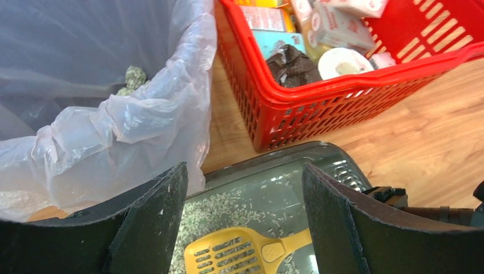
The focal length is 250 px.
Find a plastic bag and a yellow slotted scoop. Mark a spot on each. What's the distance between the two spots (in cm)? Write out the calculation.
Plastic bag: pixel (73, 42), depth ~ 32.0 cm
Yellow slotted scoop: pixel (234, 250), depth ~ 34.4 cm
Offset across the image ~ 35.2 cm
Depth offset = 34.4 - 32.0 = 2.4 cm
Total distance = sqrt(offset across the image**2 + depth offset**2) = sqrt(35.2**2 + 2.4**2) = 35.3 cm
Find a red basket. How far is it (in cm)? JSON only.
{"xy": [305, 112], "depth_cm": 30.2}
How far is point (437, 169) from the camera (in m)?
0.47
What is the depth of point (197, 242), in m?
0.35
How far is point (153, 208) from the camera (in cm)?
9.4
